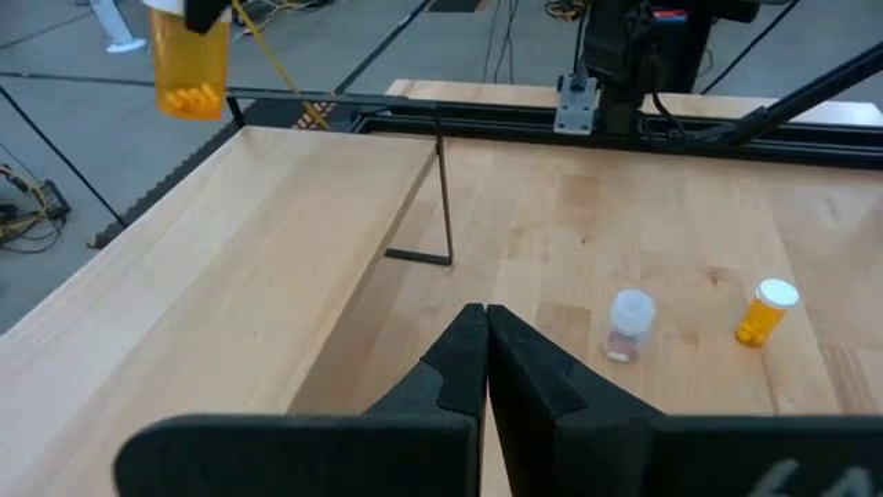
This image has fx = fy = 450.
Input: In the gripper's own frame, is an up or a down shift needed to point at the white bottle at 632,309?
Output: Down
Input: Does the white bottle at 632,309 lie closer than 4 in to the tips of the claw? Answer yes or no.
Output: No
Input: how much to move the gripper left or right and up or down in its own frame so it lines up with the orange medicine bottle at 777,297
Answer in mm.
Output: 243 mm to the right, then 92 mm down
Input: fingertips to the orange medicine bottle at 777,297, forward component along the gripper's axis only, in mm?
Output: About 211 mm
